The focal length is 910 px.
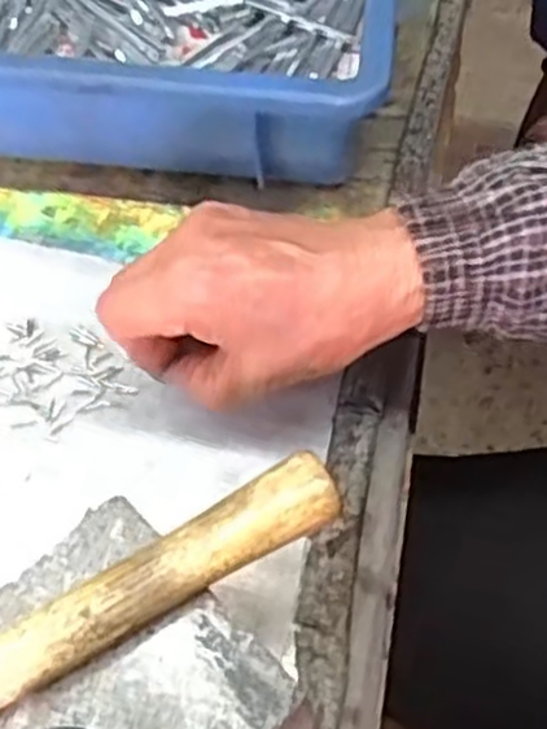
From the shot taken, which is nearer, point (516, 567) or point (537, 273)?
point (537, 273)

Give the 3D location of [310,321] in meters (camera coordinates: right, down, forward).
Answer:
(0.013, -0.016, 0.324)

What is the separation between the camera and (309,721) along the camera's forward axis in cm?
32.5

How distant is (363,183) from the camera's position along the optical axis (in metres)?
0.46

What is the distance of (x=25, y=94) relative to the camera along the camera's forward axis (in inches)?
16.66

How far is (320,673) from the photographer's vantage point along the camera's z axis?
13.17 inches

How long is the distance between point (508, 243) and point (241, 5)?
26.8 cm

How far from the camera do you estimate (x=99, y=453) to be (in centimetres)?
39.8

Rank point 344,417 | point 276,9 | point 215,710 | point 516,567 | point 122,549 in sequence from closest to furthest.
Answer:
1. point 215,710
2. point 122,549
3. point 344,417
4. point 516,567
5. point 276,9

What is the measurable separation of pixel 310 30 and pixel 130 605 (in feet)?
1.15

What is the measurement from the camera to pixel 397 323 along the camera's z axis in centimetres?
33.7

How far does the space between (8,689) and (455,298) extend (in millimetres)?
197

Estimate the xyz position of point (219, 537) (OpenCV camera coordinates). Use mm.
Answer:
(-17, 55, 292)

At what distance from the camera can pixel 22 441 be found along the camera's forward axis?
0.41 m

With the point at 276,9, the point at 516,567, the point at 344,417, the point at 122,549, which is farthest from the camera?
the point at 276,9

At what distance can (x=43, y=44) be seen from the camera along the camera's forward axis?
516 mm

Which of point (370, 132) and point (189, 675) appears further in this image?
point (370, 132)

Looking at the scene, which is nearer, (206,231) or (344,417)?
(206,231)

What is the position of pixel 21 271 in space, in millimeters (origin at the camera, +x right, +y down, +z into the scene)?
(-123, -46, 447)

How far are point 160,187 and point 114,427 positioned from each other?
0.14 meters

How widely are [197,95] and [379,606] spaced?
0.760 feet

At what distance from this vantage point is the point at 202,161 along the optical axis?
1.514ft

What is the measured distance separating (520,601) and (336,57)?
30.5 centimetres
